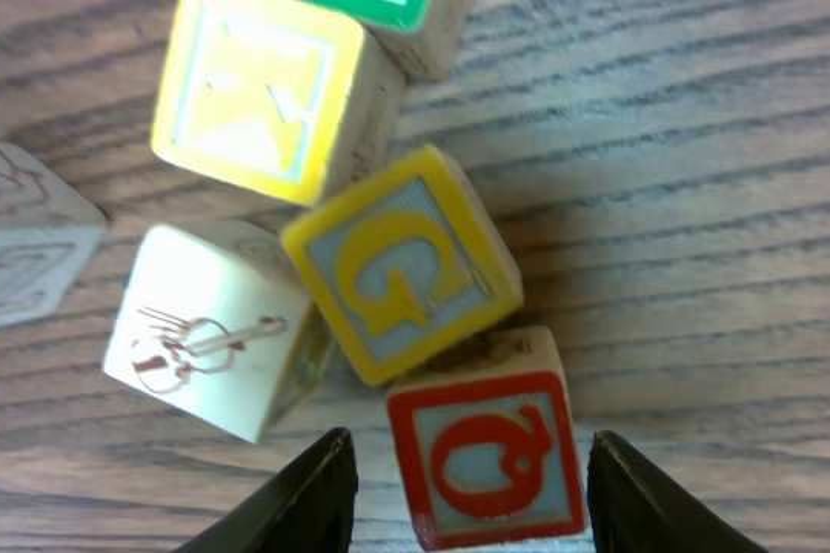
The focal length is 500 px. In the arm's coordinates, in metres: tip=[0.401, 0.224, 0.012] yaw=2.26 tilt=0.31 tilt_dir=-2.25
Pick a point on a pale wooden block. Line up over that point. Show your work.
Pale wooden block: pixel (45, 225)
Where the gripper would land: (467, 457)
Offset right in the picture ≈ -0.087 m
Offset up in the picture ≈ 0.044 m
Picture right, in the arm's axes = (cos(yaw), sin(yaw)) = (cos(2.26), sin(2.26)) = (-0.636, 0.772)
Picture up, in the arm's axes = (-sin(yaw), cos(yaw)) = (-0.772, -0.636)
Move = offset right × picture right + offset up × picture up = -0.087 × (-0.636, 0.772) + 0.044 × (-0.772, -0.636) = (0.021, -0.095) m
Target = tip + move = (0.401, 0.224) + (0.021, -0.095) = (0.422, 0.129) m
Distance to move = √(0.021² + (-0.095)²) = 0.097 m
Already lined up (within 0.02 m)? 0.097 ≥ 0.02, so no
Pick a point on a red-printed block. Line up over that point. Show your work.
Red-printed block: pixel (481, 420)
Where the gripper would land: (467, 457)
Offset right in the picture ≈ 0.003 m
Offset up in the picture ≈ 0.013 m
Picture right, in the arm's axes = (cos(yaw), sin(yaw)) = (cos(2.26), sin(2.26)) = (-0.636, 0.772)
Picture up, in the arm's axes = (-sin(yaw), cos(yaw)) = (-0.772, -0.636)
Move = offset right × picture right + offset up × picture up = 0.003 × (-0.636, 0.772) + 0.013 × (-0.772, -0.636) = (-0.012, -0.006) m
Target = tip + move = (0.401, 0.224) + (-0.012, -0.006) = (0.389, 0.218) m
Distance to move = √((-0.012)² + (-0.006)²) = 0.013 m
Already lined up (within 0.02 m)? 0.013 < 0.02, so yes
